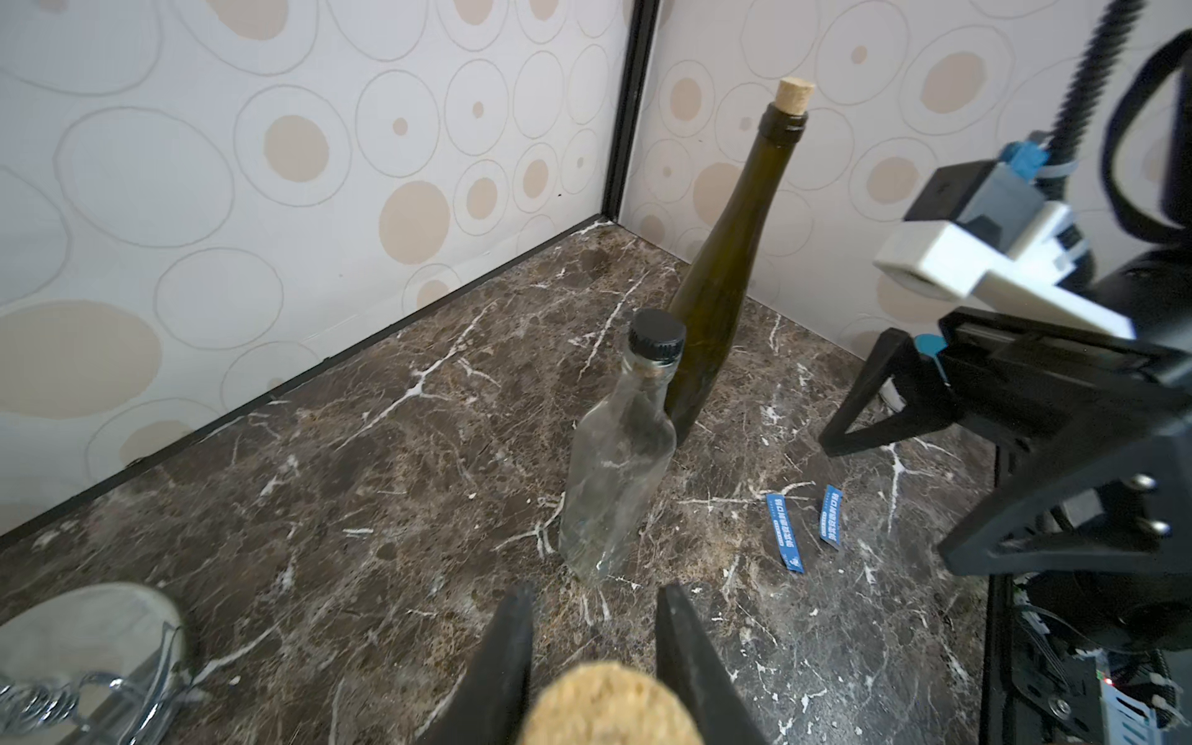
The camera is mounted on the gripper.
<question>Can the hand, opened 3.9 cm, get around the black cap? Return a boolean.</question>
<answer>True</answer>
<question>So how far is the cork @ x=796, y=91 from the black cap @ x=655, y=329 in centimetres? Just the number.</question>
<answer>18.3</answer>
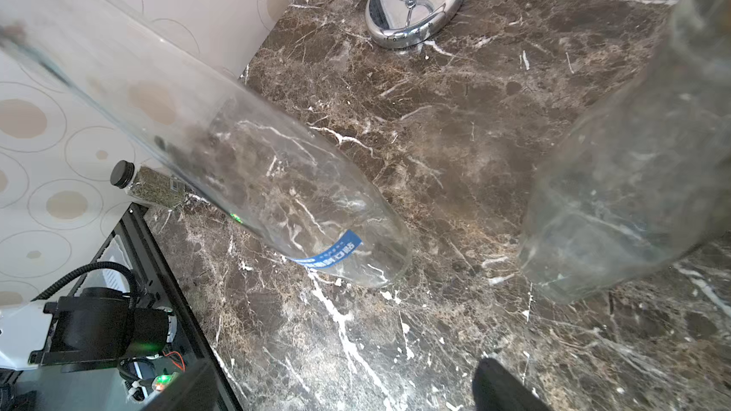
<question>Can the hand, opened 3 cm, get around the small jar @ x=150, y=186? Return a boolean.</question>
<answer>False</answer>
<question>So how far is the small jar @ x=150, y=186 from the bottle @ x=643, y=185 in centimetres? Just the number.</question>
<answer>58.7</answer>
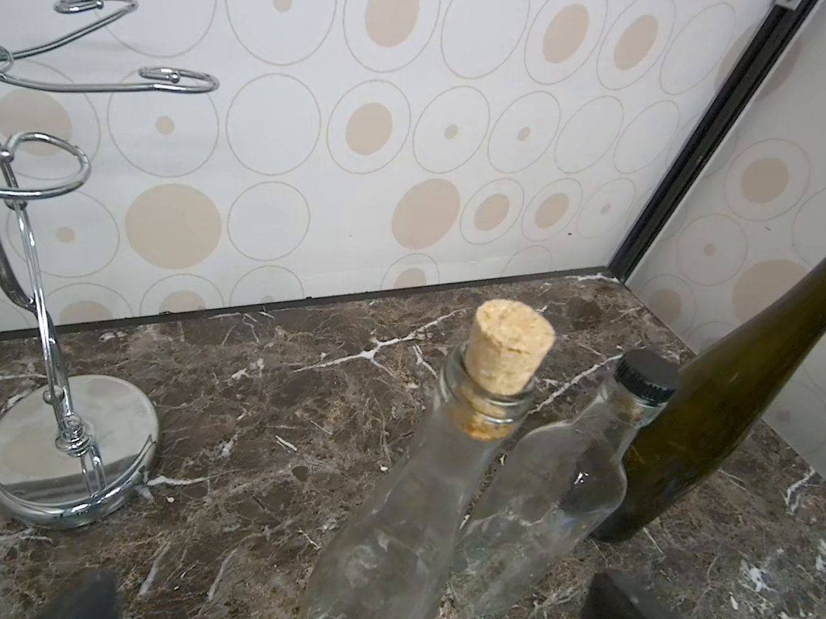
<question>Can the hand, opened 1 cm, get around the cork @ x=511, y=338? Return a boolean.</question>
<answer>False</answer>
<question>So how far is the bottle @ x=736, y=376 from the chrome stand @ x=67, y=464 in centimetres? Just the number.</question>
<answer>53.7</answer>
